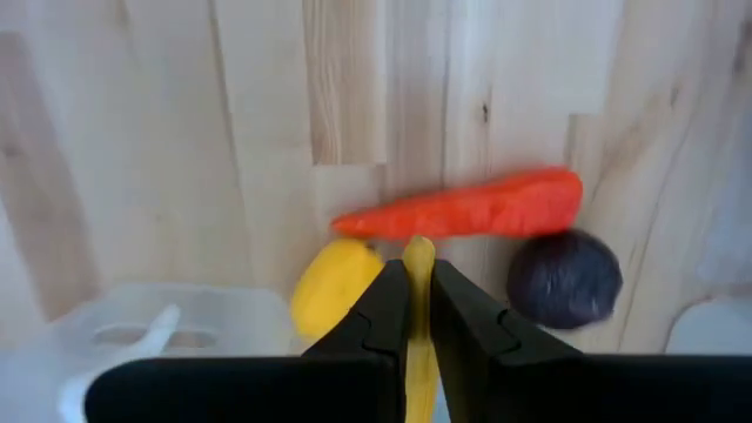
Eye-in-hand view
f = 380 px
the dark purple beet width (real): 6.4 cm
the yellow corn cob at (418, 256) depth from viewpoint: 9.9 cm
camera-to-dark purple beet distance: 20.8 cm
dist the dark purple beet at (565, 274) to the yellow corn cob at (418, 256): 14.5 cm
